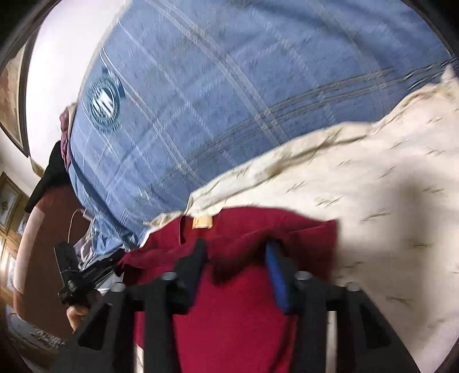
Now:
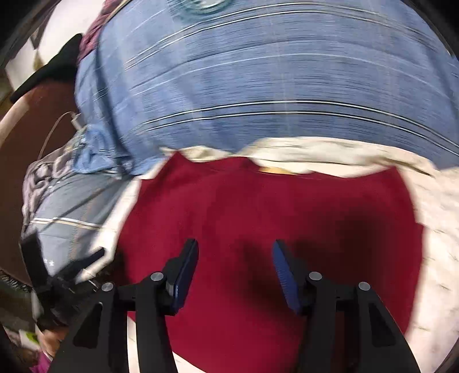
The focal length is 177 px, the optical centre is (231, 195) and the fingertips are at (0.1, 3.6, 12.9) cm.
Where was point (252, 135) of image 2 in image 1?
[183, 195]
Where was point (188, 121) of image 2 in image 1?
[146, 201]
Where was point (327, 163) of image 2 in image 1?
[234, 195]
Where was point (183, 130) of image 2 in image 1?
[147, 207]
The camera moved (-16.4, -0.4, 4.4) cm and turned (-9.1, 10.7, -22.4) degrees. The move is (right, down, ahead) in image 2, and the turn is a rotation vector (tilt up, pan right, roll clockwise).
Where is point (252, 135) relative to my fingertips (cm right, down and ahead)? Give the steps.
Match in image 1: (183, 195)
Lens distortion: small
Corrected for the turn = (183, 195) rotated by (9.1, -10.7, 22.4) degrees = (154, 139)
Disparity in x = 154 - 252 = -98 px
Pixels from centre = 154 - 231 = -77 px
Depth = (focal length × move right - pixels from centre × move ahead) / disparity = (177 × (-16.4) - (-77) × 4.4) / (-98) = (-2902.8 - (-338.8)) / (-98) = -2564 / (-98) = 26.2 cm
Right of the camera ≈ 3.2 cm
Down from the camera ≈ -9.2 cm
From the fingertips = (right, down, depth) - fingertips = (3.2, -9.2, 26.2) - (0.1, 3.6, 12.9) = (3.1, -12.8, 13.3) cm
Between the fingers? no
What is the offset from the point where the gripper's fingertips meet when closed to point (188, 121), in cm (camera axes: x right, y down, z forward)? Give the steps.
Match in image 1: (146, 201)
Lens distortion: too large to triangulate
Depth ≈ 27.9 cm
Right of the camera ≈ -7.4 cm
Down from the camera ≈ -12.6 cm
From the fingertips = (right, down, depth) - fingertips = (-7.4, -12.6, 27.9) - (0.1, 3.6, 12.9) = (-7.5, -16.2, 15.0) cm
Between the fingers? no
